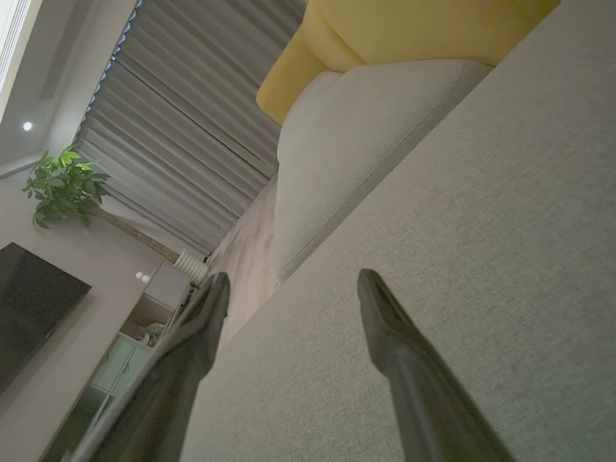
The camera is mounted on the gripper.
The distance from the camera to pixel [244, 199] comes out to 404 centimetres.
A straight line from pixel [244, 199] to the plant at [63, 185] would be 191 centimetres long.
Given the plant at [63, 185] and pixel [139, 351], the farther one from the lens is the plant at [63, 185].
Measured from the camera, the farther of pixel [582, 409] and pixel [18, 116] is pixel [18, 116].
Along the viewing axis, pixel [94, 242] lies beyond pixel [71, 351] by 93 centimetres.
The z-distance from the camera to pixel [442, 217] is 27 centimetres.
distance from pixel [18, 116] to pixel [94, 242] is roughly 140 centimetres
